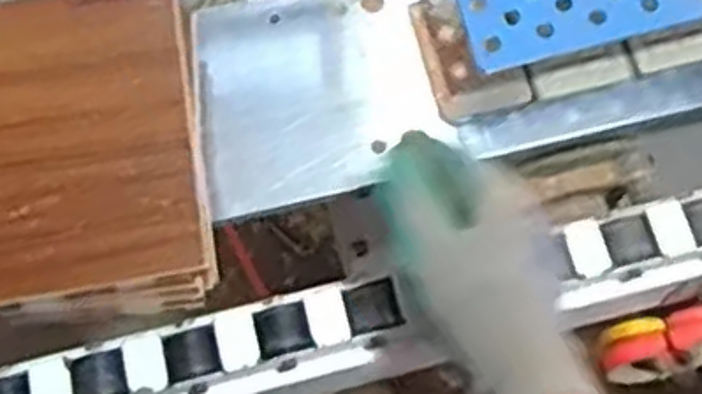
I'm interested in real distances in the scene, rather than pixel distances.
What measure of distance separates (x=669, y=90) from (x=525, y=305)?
9.00 inches

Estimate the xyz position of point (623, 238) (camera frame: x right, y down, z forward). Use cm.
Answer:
(15.2, 2.3, 59.0)

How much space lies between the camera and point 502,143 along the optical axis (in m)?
0.608

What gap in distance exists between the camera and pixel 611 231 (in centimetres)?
59.5

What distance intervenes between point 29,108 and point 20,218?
0.193 feet

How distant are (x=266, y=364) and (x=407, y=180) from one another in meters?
0.134

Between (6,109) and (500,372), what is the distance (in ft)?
0.895

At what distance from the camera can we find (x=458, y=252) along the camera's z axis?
489mm

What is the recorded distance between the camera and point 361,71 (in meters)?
1.145

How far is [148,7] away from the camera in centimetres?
54.6

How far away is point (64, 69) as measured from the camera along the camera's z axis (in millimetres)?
537

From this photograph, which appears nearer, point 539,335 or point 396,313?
point 539,335

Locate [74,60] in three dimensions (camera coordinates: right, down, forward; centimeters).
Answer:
(-14.0, -7.0, 53.9)

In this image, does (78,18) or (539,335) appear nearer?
(539,335)

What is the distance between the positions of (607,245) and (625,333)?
0.133 m

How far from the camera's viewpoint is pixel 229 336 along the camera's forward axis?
1.888 feet

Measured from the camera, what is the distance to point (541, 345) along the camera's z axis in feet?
1.516

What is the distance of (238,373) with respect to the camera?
1.897 ft

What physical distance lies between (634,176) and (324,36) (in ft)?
1.507

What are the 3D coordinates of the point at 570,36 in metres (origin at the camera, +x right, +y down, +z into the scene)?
(0.119, -0.087, 0.564)
